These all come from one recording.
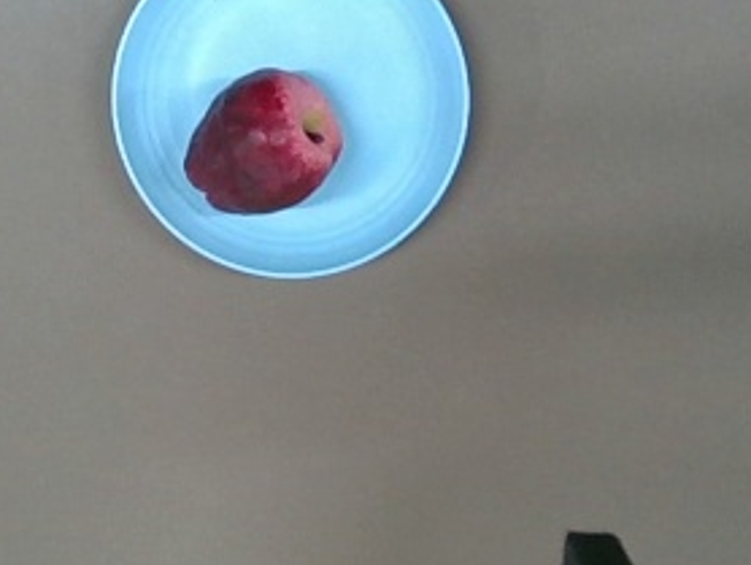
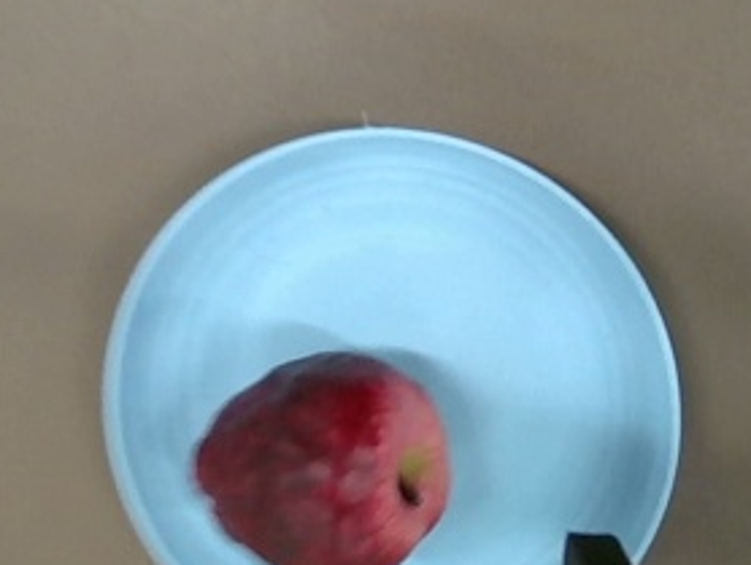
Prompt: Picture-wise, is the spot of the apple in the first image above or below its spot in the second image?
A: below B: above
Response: B

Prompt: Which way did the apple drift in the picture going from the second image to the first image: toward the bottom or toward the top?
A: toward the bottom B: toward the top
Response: B

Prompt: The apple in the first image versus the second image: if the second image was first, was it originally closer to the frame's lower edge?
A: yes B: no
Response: A

